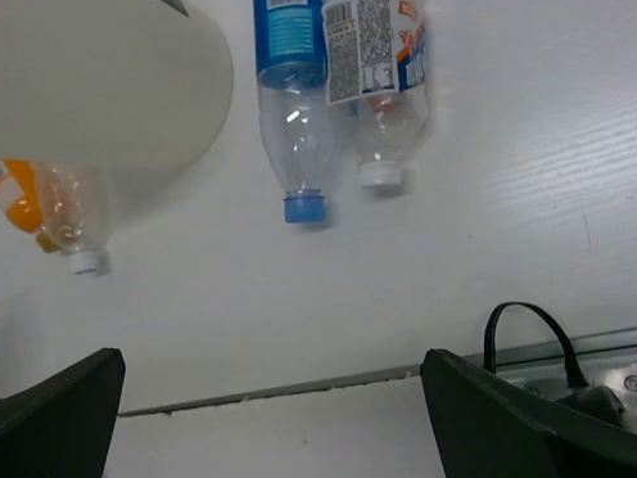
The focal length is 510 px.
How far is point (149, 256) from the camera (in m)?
0.537
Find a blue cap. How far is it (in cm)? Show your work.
Position in the image: (303, 210)
Edges: (284, 209), (324, 209)
Size in pixels = 324 - 284 = 40 px
True size: about 3.1 cm
Depth = focal length * true size / size in pixels = 510 * 3.1 / 40 = 39.5 cm
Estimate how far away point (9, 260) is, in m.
0.673
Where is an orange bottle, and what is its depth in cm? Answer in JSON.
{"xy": [7, 179], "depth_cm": 55.7}
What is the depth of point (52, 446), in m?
0.101
